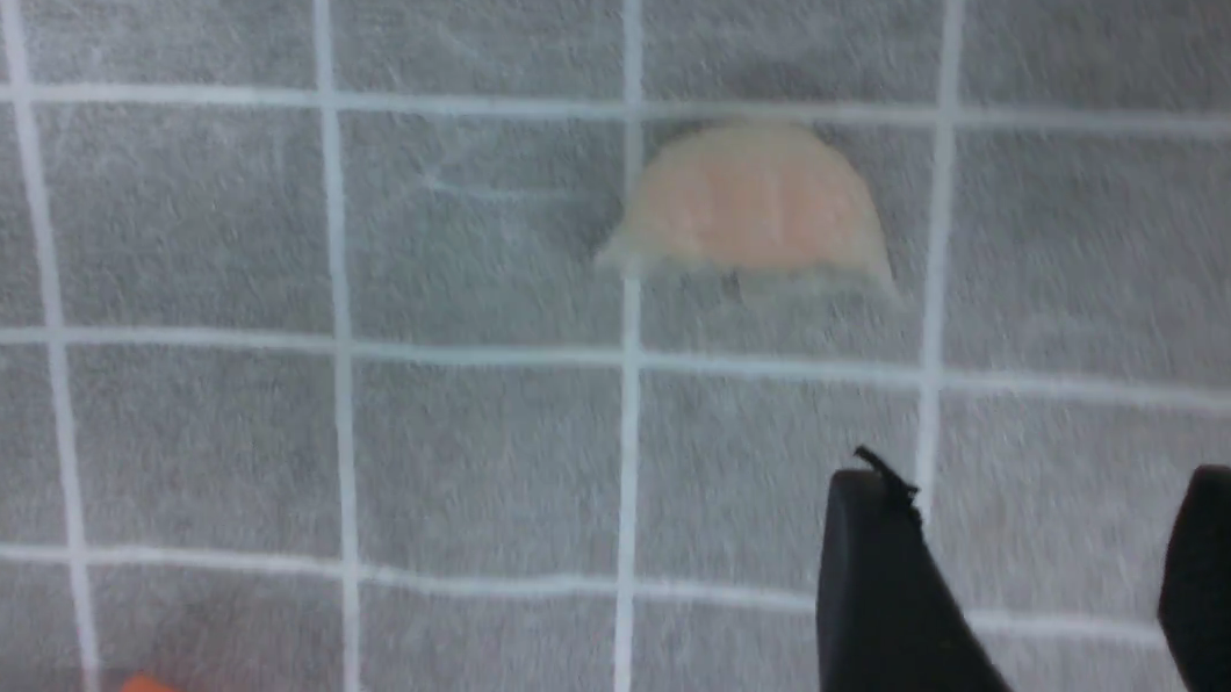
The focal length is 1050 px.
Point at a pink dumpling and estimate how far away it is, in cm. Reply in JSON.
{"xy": [749, 203], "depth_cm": 16.1}
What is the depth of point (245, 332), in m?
0.169
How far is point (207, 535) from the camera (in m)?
0.176
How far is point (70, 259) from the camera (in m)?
0.168
